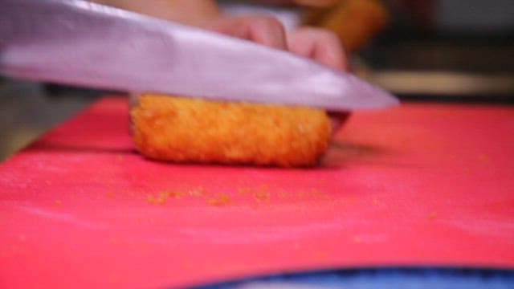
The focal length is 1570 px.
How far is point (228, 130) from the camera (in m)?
0.866
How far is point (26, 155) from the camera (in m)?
0.898
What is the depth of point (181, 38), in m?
0.885
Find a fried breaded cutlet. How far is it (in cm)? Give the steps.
Location: (228, 131)
Endpoints: (132, 123), (329, 137)
Apparent span = sqrt((329 - 132)^2 + (137 - 123)^2) = 197 px
True span ≈ 11.0 cm
Distance from the camera = focal length * true span / apparent span = 1570 * 11.0 / 197 = 87.7 cm
